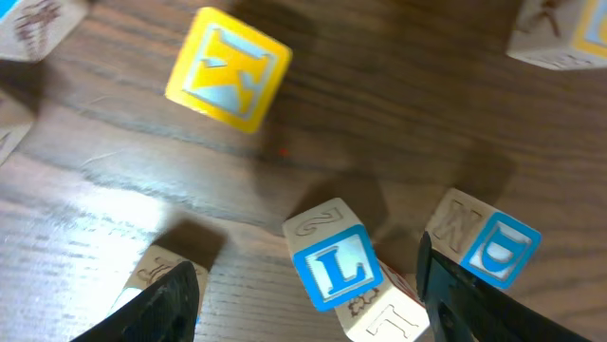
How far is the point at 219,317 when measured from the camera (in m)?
0.15

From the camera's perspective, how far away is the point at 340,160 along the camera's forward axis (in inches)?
5.69

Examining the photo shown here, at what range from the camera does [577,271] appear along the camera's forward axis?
0.20 m

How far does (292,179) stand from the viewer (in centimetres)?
14.3

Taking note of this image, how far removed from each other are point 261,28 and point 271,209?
79 mm

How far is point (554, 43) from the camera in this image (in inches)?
4.75

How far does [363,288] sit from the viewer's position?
0.12 metres

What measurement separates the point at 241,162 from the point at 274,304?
76 millimetres

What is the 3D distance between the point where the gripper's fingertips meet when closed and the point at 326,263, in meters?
0.03

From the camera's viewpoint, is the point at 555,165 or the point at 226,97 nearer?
the point at 226,97

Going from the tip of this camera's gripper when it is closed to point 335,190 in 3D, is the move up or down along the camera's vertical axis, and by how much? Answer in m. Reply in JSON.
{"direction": "up", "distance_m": 0.025}

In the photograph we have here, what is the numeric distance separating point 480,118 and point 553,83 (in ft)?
0.14

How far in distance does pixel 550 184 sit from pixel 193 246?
0.641 ft

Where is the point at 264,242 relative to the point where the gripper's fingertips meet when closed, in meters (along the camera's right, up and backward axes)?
(-0.017, 0.000, -0.054)

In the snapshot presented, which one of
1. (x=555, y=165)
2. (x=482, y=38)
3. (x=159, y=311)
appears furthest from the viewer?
(x=555, y=165)

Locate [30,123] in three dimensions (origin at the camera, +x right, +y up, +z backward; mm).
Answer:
(-104, 18, -117)

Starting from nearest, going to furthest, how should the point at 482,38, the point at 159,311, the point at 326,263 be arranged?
the point at 159,311 → the point at 326,263 → the point at 482,38

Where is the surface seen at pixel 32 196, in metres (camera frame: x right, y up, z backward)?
(-0.109, -0.011, -0.124)

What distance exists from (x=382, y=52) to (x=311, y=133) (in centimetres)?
4.7

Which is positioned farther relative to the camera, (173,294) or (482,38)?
(482,38)

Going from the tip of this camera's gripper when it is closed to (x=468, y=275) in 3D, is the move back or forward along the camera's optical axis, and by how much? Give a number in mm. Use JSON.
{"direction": "back", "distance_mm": 19}

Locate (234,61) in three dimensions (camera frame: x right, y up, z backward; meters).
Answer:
(-0.021, 0.034, -0.096)

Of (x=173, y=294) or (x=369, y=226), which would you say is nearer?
(x=173, y=294)

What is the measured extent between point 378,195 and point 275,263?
0.06m

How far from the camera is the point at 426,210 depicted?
16.0cm

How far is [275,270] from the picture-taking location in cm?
15.3

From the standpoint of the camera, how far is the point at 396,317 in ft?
0.44
